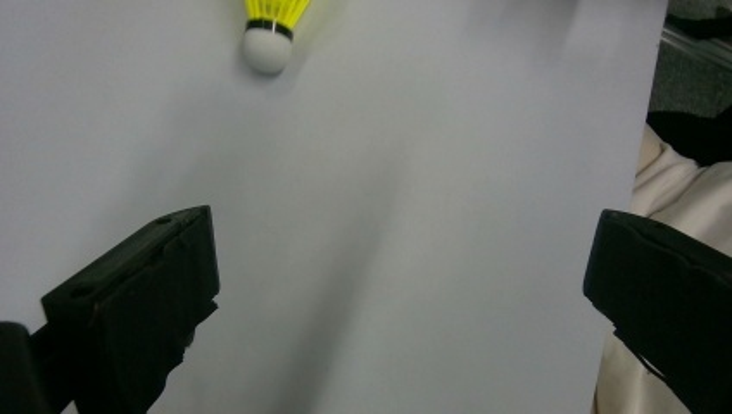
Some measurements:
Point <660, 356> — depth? 0.072 metres
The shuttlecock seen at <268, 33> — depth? 0.200 metres
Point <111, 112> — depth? 0.204 metres
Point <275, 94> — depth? 0.221 metres
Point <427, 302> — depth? 0.207 metres
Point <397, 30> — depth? 0.244 metres
